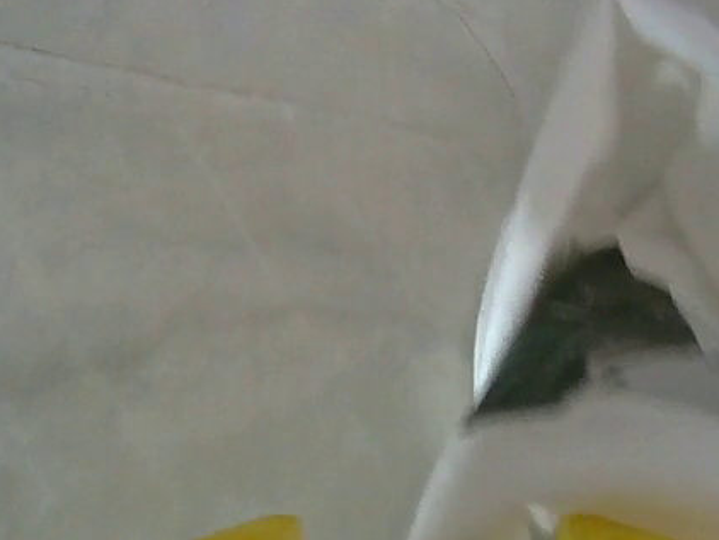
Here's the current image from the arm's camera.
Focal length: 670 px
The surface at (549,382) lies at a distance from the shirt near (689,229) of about 3 in.
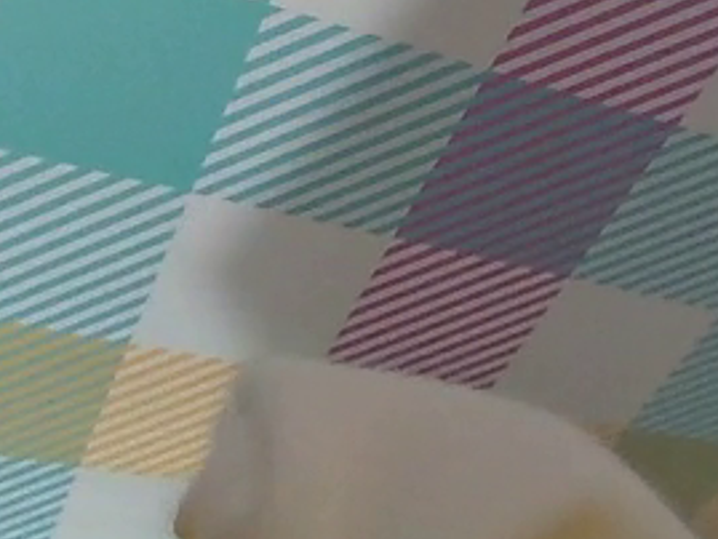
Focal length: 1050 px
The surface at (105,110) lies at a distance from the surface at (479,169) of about 6 in.
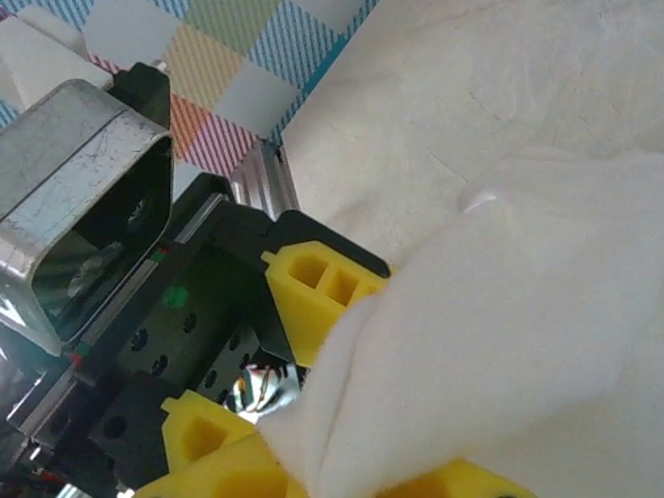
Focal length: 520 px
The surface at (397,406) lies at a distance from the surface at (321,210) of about 18 in.
